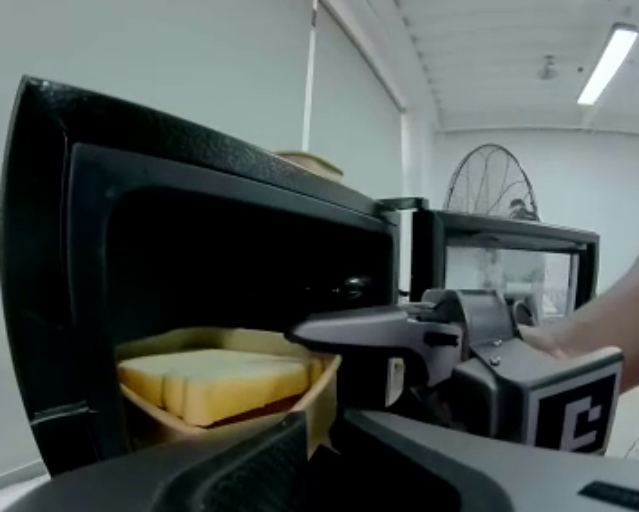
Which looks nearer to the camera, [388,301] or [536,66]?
[388,301]

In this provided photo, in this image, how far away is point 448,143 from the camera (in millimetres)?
3343

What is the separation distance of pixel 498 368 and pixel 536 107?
4053 mm

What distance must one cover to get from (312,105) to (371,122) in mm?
856

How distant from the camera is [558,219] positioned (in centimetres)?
269.9

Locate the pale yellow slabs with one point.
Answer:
(201,382)

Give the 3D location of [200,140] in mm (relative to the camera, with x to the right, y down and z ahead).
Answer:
(-54, -53, 114)

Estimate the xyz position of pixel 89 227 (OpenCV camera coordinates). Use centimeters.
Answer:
(-7.9, -1.1, 7.8)

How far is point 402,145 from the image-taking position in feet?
9.03

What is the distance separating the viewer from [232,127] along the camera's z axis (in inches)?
37.61

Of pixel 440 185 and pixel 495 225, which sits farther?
pixel 440 185

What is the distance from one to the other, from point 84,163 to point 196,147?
0.161 feet

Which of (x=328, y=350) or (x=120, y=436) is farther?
(x=328, y=350)

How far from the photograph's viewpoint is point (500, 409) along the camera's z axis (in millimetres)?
94

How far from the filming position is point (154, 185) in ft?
0.32

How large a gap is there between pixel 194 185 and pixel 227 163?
0.02 metres

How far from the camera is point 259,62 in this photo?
40.29 inches

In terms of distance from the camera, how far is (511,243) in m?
0.35
